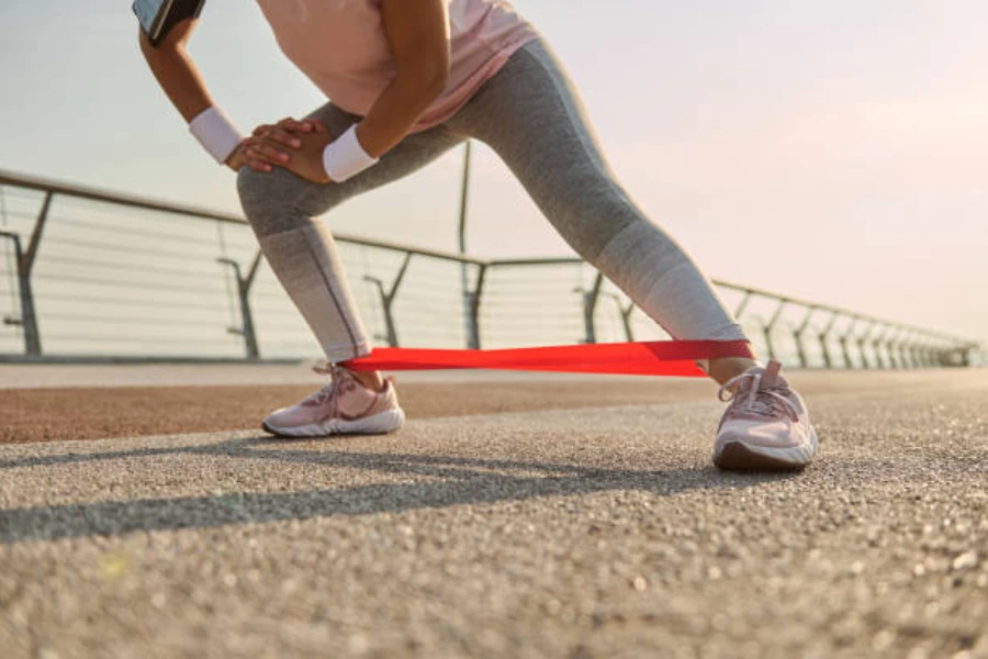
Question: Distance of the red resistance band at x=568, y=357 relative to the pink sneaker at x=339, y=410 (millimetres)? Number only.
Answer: 472

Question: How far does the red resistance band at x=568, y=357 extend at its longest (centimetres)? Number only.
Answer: 65.2

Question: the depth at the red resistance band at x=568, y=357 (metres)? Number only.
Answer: 2.199

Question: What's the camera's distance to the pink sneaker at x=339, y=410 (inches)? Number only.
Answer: 95.8

